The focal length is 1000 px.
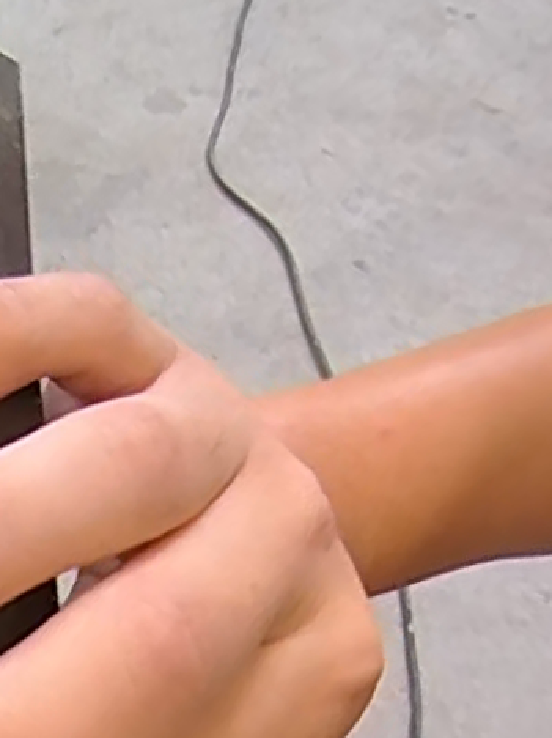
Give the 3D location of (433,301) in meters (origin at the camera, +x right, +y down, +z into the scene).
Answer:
(0.150, -0.065, 0.963)

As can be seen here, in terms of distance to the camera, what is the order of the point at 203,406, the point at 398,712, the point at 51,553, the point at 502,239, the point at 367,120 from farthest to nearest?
the point at 367,120, the point at 502,239, the point at 398,712, the point at 203,406, the point at 51,553

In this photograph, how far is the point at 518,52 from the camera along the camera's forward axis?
1.166m

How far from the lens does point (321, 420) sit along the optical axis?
0.836ft

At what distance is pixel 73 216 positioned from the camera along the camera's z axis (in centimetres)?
100.6

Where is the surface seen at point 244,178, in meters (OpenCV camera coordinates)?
(-0.033, -0.198, 1.033)

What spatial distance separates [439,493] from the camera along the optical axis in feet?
0.869

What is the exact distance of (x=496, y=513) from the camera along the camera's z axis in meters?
0.289

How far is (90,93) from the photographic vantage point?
1.101m

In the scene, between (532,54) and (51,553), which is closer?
(51,553)

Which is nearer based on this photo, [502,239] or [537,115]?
[502,239]

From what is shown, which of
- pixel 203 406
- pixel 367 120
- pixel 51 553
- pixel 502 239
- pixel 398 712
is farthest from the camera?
pixel 367 120

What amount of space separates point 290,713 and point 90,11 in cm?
116.0

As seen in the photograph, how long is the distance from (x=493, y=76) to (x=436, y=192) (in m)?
0.188

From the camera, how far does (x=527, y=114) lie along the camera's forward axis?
3.635ft

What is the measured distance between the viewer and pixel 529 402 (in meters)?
0.296

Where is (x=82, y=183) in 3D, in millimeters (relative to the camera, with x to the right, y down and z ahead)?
(-201, -193, 1025)

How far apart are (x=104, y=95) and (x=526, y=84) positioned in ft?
1.565

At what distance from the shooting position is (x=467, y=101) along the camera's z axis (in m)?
1.132

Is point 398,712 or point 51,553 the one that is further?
point 398,712

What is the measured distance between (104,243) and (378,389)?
0.754m

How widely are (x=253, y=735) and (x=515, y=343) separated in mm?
186

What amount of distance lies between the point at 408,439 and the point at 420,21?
1.031 meters
